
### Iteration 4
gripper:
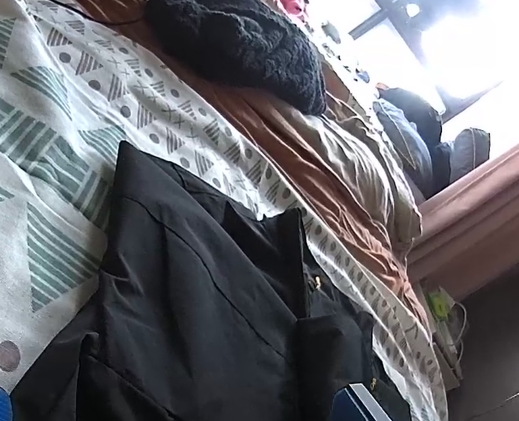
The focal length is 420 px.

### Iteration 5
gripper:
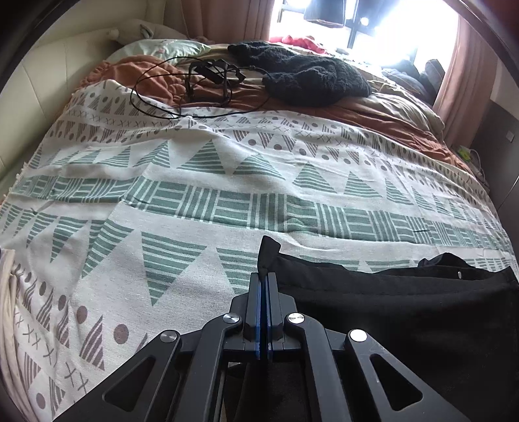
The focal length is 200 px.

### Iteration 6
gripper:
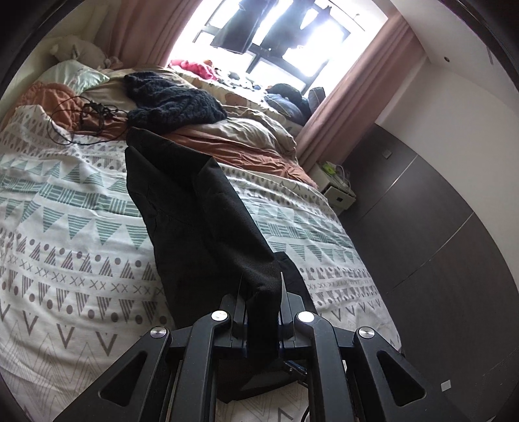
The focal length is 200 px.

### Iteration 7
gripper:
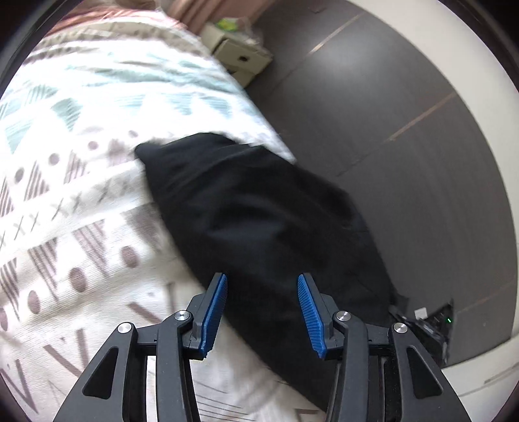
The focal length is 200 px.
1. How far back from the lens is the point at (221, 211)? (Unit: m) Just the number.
0.148
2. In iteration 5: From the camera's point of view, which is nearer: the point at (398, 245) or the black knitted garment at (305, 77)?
point at (398, 245)
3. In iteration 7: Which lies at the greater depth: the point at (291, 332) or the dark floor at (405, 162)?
dark floor at (405, 162)
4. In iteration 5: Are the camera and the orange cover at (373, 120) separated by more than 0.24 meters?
Yes.
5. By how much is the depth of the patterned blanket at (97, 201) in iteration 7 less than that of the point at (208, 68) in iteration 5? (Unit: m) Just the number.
0.338
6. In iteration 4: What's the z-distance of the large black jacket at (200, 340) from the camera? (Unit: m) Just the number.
0.268
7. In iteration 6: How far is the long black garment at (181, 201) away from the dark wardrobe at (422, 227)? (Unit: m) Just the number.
1.686
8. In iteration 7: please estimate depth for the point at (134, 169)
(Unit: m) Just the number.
0.144
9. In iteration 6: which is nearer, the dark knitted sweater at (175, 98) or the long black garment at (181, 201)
long black garment
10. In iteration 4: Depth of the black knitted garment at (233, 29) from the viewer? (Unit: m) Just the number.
0.626
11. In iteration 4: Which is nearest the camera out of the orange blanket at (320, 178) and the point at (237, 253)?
point at (237, 253)
